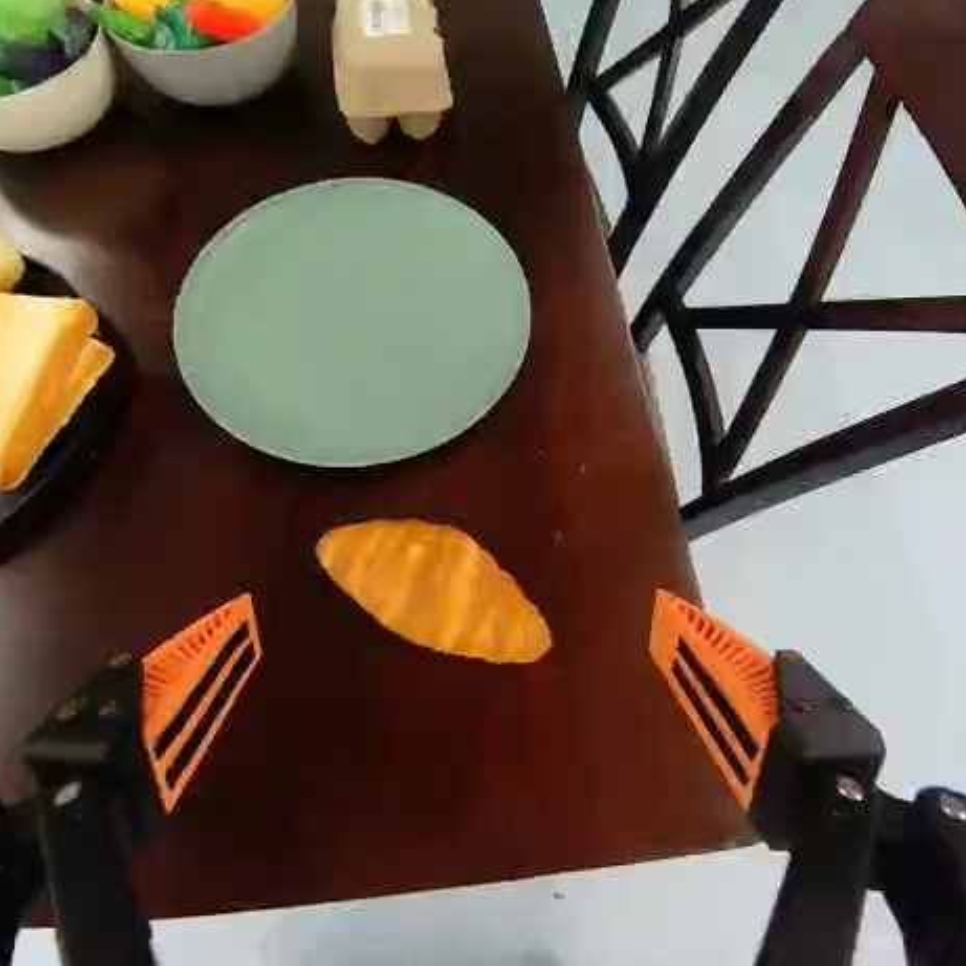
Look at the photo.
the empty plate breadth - 25 cm
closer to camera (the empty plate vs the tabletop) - The tabletop
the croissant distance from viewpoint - 26 cm
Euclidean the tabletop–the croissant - 11 cm
